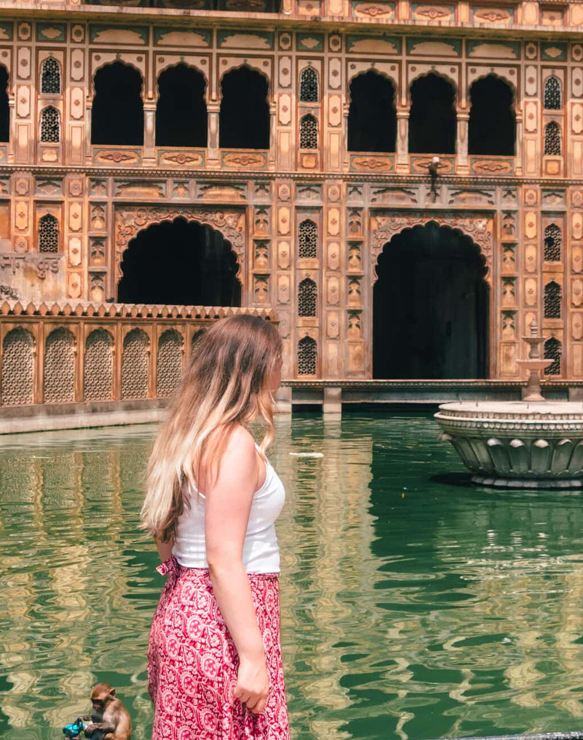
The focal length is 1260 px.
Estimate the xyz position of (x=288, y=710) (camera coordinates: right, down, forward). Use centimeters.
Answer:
(-1, 170, 642)

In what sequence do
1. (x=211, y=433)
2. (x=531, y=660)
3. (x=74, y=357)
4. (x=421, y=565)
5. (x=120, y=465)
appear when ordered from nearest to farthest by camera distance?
1. (x=211, y=433)
2. (x=531, y=660)
3. (x=421, y=565)
4. (x=120, y=465)
5. (x=74, y=357)

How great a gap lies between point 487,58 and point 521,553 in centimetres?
2138

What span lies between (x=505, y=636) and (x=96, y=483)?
794cm

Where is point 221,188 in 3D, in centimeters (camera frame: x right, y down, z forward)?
(-161, -418, 2909)

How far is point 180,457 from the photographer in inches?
131

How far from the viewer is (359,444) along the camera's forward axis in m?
21.1

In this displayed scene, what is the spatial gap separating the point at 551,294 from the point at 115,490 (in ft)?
59.3

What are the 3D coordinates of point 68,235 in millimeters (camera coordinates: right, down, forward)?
(-5053, -3042, 28676)

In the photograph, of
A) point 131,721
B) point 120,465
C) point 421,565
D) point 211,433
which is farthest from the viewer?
point 120,465

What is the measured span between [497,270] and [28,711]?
2467 cm

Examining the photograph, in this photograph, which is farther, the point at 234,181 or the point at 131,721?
the point at 234,181

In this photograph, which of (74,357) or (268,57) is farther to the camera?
(268,57)

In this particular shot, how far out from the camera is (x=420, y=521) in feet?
41.0

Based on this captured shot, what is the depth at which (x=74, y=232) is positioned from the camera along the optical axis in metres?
28.7

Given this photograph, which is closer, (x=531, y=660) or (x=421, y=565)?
(x=531, y=660)

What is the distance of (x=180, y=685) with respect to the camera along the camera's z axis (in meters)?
3.33

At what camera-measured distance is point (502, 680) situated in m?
6.93

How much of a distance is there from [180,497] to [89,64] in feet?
88.3

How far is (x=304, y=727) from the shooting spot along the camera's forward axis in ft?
20.4

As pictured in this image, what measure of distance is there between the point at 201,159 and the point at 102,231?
9.22 feet

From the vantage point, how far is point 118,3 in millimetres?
29042

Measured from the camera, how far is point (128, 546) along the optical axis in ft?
35.4
